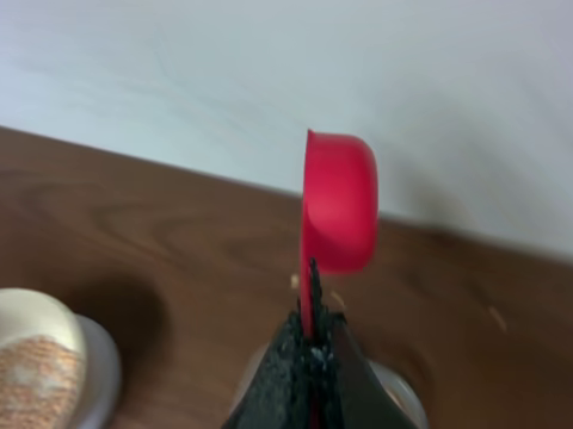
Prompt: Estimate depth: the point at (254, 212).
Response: 21.4 inches

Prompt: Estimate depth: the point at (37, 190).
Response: 22.7 inches

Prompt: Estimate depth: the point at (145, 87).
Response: 18.5 inches

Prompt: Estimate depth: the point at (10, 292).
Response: 14.9 inches

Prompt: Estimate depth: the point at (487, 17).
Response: 11.4 inches

